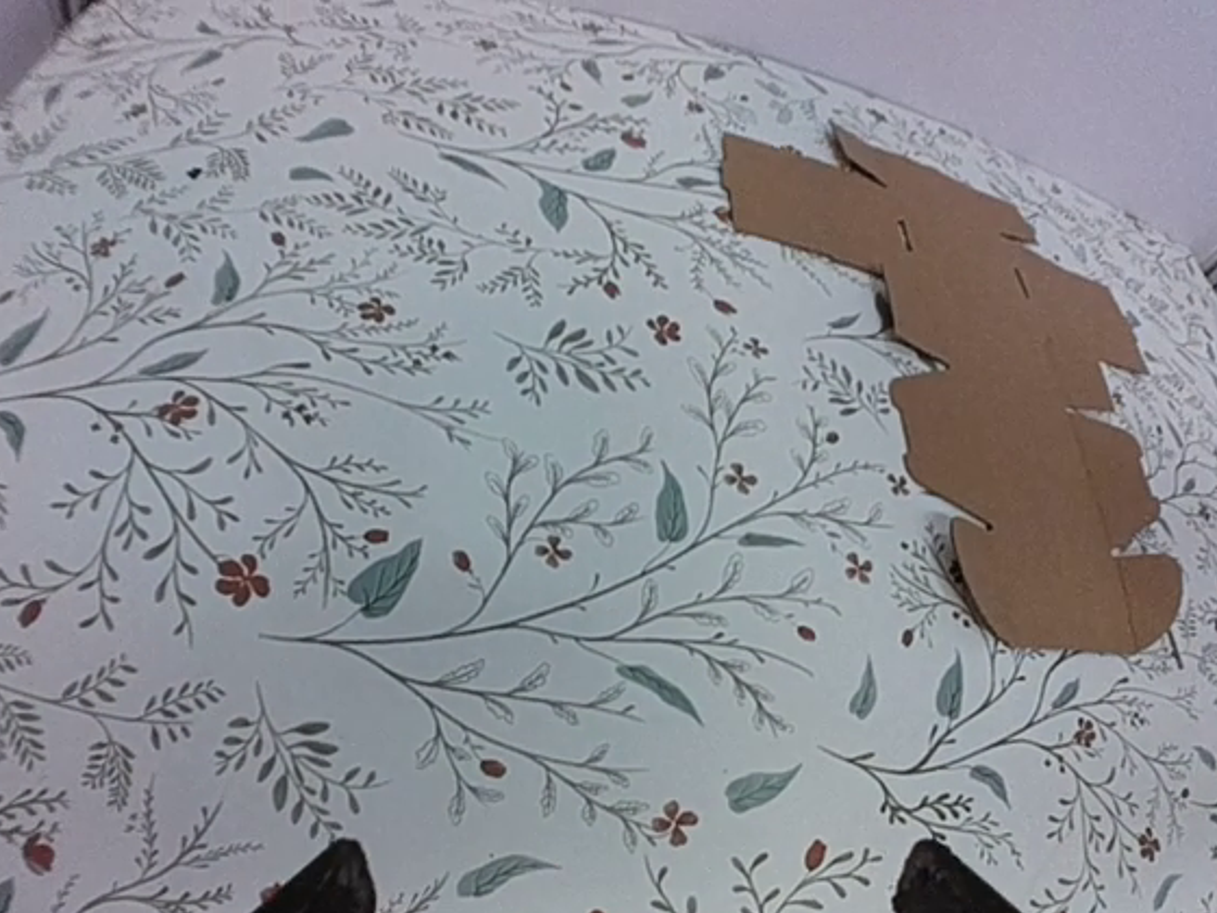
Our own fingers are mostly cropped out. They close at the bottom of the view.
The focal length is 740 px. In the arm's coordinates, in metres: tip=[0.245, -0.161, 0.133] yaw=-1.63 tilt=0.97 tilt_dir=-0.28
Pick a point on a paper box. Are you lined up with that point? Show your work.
Paper box: at (1011, 414)
Spot straight below the gripper: (502, 880)
Error right in the image ≈ 0.268 m
Error up in the image ≈ 0.235 m
Image right, in the arm's axes = (cos(yaw), sin(yaw)) = (cos(-1.63), sin(-1.63)) = (-0.059, -0.998)
Image up, in the arm's axes = (-sin(yaw), cos(yaw)) = (0.998, -0.059)
Move = error right × image right + error up × image up = 0.268 × (-0.059, -0.998) + 0.235 × (0.998, -0.059) = (0.219, -0.281) m
Target = tip + move = (0.245, -0.161) + (0.219, -0.281) = (0.464, -0.442) m
Length of the move = √(0.219² + (-0.281)²) = 0.356 m
Lined up (within 0.02 m)? 0.356 ≥ 0.02, so no
